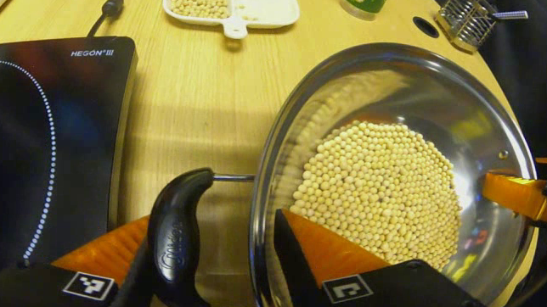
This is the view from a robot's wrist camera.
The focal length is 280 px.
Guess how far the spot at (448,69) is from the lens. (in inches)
Estimated at 7.5 inches.

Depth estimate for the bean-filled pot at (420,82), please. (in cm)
Its depth is about 20.3 centimeters.

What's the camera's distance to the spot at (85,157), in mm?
Approximately 121 millimeters.

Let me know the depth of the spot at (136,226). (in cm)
The spot at (136,226) sits about 11.6 centimeters away.

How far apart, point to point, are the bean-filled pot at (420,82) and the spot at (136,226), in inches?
Approximately 9.3 inches.

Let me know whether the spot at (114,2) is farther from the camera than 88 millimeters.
yes

